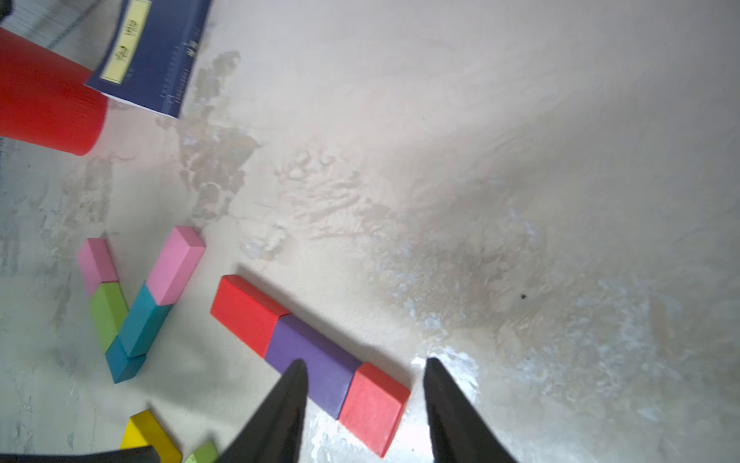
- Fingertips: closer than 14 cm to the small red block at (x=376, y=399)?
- yes
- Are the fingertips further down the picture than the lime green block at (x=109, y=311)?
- yes
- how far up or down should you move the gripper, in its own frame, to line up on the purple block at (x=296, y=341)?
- 4.5 cm down
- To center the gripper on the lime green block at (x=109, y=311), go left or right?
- left
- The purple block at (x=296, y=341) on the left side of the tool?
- yes
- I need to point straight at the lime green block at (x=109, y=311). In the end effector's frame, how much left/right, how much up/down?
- 25.8 cm to the left, 9.6 cm down
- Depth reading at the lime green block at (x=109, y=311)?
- 25.9 cm
